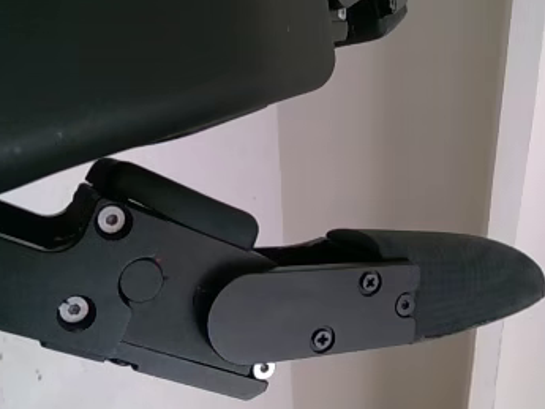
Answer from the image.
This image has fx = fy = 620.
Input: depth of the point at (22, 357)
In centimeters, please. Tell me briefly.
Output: Seen from the camera, the point at (22, 357) lies at a depth of 29.4cm.
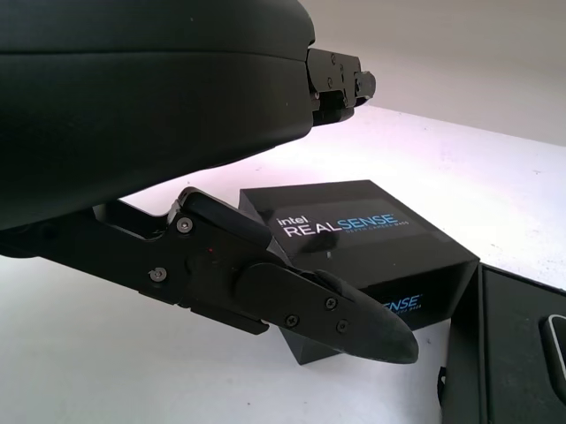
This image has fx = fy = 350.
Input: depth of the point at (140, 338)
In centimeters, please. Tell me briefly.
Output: Seen from the camera, the point at (140, 338) lies at a depth of 15.0cm.
